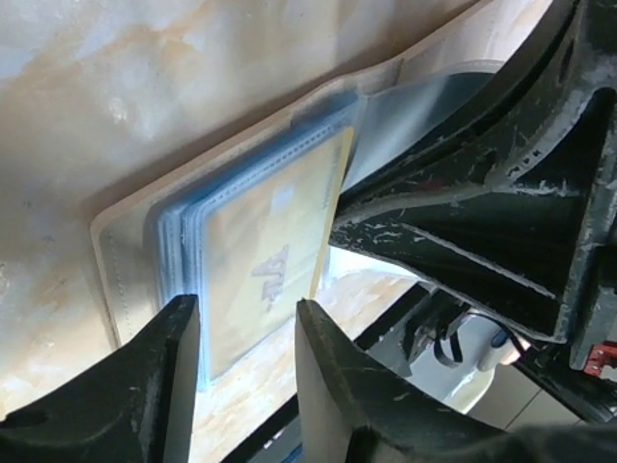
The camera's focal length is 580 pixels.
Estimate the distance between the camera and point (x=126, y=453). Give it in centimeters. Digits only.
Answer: 6.2
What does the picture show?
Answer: Black gripper jaws are close to an open holder with clear plastic sleeves and a pale yellowish card or paper inside, lying on a marbled surface.
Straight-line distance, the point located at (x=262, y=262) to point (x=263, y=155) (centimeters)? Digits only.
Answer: 3.8
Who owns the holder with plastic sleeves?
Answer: The photo doesn't show who owns it, so I can't tell.
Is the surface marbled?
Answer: Yes, it has a marbled pattern.
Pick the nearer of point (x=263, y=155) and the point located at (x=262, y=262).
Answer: point (x=263, y=155)
